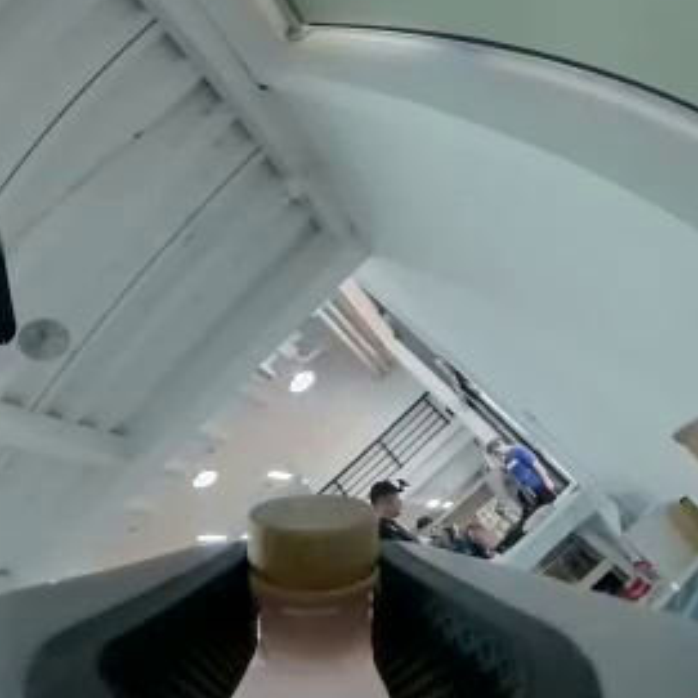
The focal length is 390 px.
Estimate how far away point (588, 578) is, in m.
1.419
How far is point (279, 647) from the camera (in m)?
0.090
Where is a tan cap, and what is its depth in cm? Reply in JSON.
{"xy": [312, 537], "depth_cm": 8.3}
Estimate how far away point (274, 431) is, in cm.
654.1
